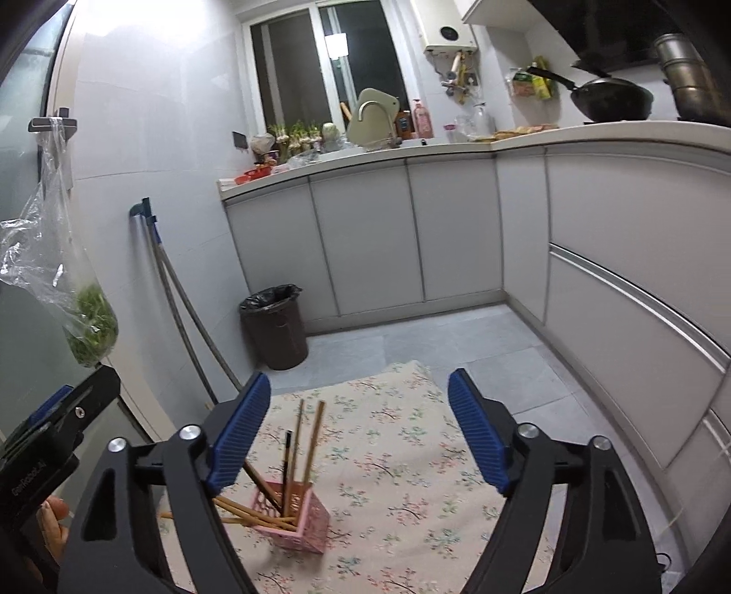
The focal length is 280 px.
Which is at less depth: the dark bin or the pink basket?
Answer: The pink basket
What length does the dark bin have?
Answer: 366 millimeters
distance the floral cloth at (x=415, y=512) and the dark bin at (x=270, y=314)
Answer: 886 millimeters
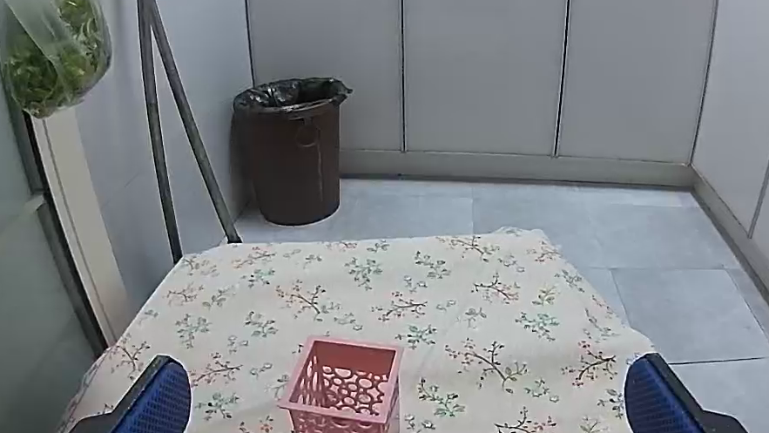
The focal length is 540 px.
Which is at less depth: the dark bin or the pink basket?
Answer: The pink basket
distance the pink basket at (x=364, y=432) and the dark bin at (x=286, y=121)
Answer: 890 millimeters
